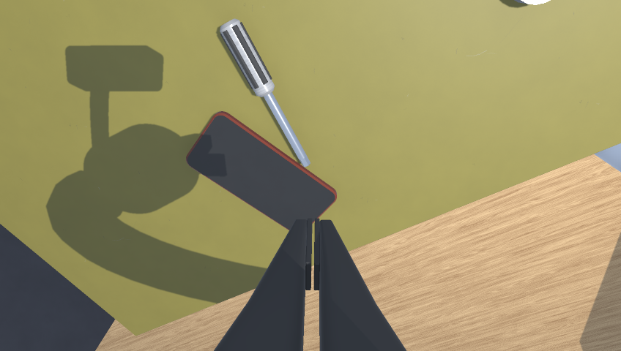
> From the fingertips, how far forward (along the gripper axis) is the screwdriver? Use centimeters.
20.9
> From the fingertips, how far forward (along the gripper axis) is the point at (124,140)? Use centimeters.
23.5
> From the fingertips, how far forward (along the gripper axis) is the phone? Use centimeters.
22.1
